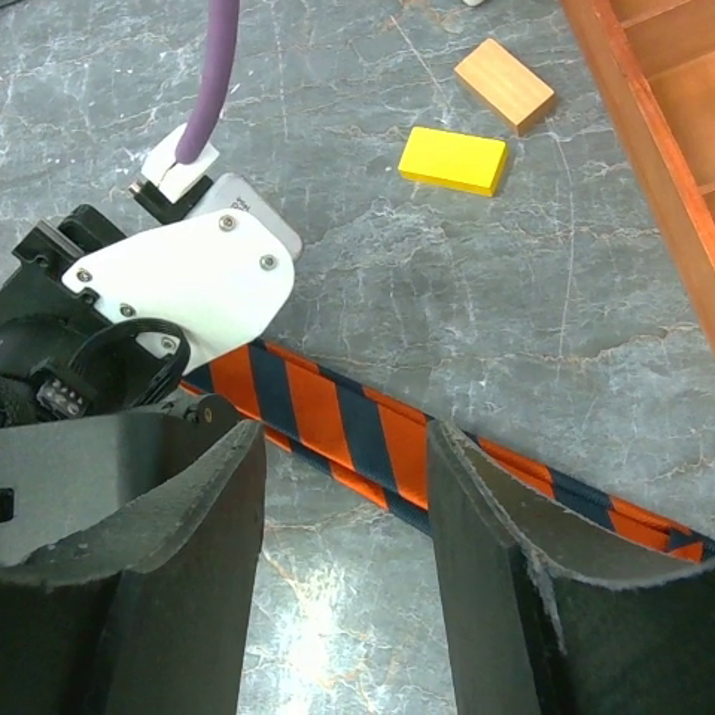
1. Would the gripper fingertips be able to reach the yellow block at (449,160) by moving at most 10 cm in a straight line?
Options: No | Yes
No
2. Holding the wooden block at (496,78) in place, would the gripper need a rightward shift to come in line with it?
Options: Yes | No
Yes
